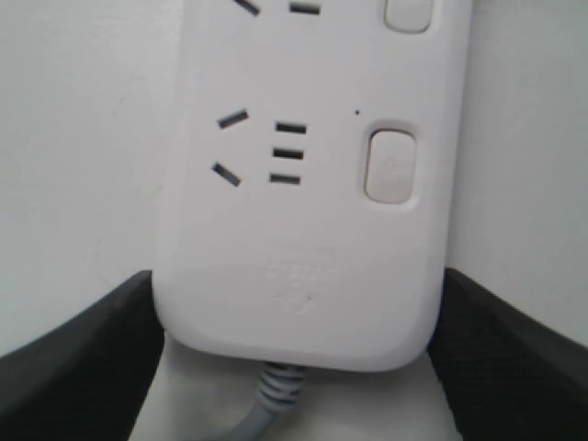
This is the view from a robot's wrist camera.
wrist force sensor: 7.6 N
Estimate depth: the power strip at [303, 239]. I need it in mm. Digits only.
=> 105
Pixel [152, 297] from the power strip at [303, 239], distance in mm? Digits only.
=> 39
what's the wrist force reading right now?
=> 7.6 N
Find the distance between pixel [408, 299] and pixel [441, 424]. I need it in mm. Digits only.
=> 25
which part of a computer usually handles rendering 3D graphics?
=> the GPU
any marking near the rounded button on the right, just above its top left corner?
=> Yes, there's a small dark dot there.
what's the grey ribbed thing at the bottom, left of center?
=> a power cord
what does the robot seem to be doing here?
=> It seems to be gripping or about to grip a white power strip on a pale surface.
